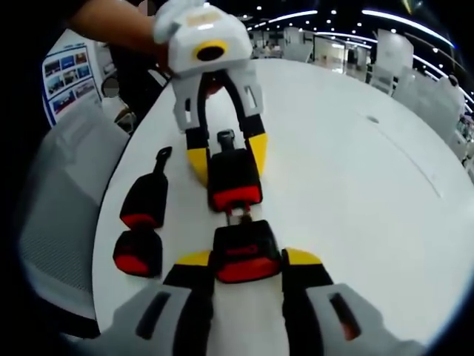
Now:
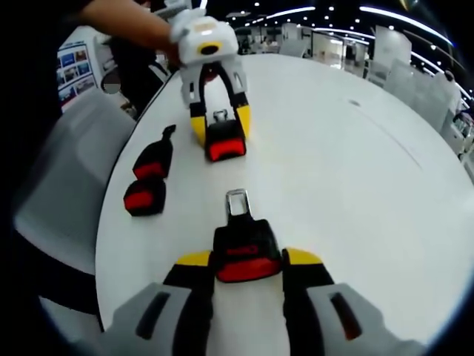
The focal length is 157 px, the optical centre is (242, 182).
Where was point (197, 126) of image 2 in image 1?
[196, 160]
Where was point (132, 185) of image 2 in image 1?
[122, 236]
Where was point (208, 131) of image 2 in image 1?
[211, 166]
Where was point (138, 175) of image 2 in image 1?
[127, 223]
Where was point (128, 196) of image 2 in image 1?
[118, 256]
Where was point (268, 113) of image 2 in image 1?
[283, 136]
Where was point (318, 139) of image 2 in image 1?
[343, 174]
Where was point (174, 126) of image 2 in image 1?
[170, 149]
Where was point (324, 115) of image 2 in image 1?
[345, 137]
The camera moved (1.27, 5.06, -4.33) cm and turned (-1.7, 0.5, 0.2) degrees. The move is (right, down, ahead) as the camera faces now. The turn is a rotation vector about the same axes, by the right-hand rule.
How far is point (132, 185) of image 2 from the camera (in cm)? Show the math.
Same point in image 1: (122, 236)
Lens distortion: too large to triangulate
Estimated depth ≈ 15.8 cm
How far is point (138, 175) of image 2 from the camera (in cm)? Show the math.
Same point in image 1: (127, 223)
Lens distortion: too large to triangulate
Estimated depth ≈ 17.8 cm
